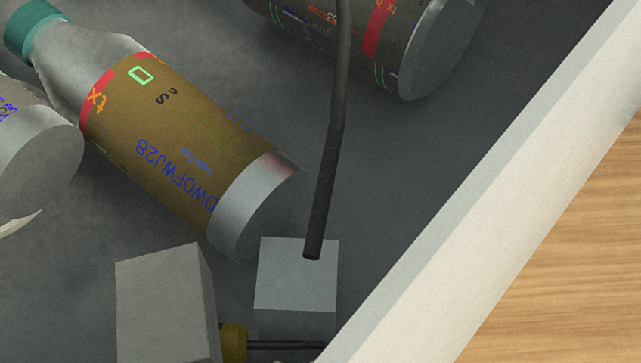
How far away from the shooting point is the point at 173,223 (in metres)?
0.373

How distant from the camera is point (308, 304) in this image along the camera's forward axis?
1.032ft

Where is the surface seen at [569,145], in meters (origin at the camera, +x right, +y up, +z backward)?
(0.083, 0.012, -0.263)

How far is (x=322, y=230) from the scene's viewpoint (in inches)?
10.53

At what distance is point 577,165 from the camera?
12.49 inches

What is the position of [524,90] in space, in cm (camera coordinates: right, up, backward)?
(10.6, 4.8, -41.4)

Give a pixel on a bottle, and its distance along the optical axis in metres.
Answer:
(161, 130), 0.331 metres

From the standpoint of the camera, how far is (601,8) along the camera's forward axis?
0.446 meters

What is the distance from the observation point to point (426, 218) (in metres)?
0.373

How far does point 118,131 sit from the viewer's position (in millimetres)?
338

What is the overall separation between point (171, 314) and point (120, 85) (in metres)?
0.104

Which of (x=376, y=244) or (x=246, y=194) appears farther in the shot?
(x=376, y=244)

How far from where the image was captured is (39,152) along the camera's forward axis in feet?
1.048

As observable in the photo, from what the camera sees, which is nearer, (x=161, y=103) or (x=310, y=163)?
(x=161, y=103)

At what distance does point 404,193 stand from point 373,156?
26 mm

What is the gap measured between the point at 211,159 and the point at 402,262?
166 millimetres

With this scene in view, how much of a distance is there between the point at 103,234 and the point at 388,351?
0.697ft
